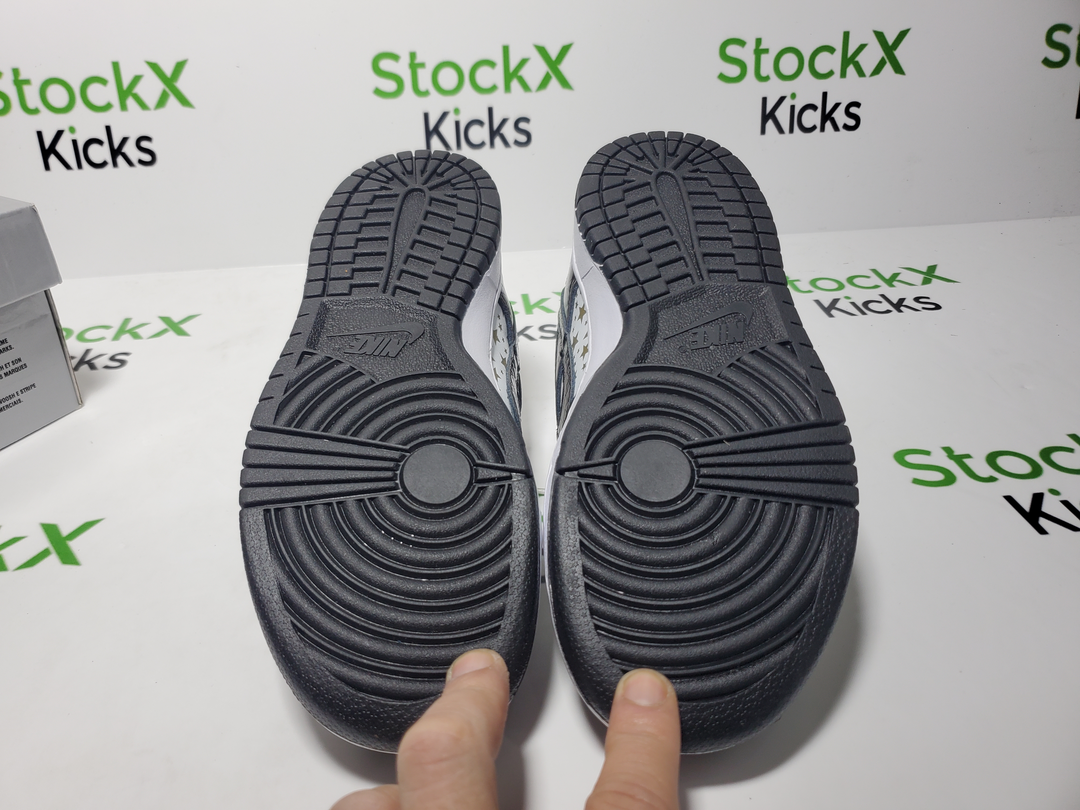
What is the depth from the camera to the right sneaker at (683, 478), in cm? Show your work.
Opposite edges: (722, 146), (683, 751)
Physical size parallel to the image plane: about 28.3 cm
Apparent size = sqrt((722 - 683)^2 + (751 - 146)^2) = 606 px
Focal length: about 810 px
Depth = focal length * physical size / apparent size = 810 * 28.3 / 606 = 37.8 cm
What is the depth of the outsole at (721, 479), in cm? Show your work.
Opposite edges: (725, 150), (685, 753)
Physical size parallel to the image plane: about 28.2 cm
Apparent size = sqrt((725 - 685)^2 + (753 - 150)^2) = 604 px
Depth = focal length * physical size / apparent size = 810 * 28.2 / 604 = 37.8 cm
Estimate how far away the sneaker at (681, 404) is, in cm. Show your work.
Opposite edges: (728, 150), (685, 751)
Physical size parallel to the image plane: about 28.1 cm
Apparent size = sqrt((728 - 685)^2 + (751 - 150)^2) = 603 px
Depth = focal length * physical size / apparent size = 810 * 28.1 / 603 = 37.7 cm
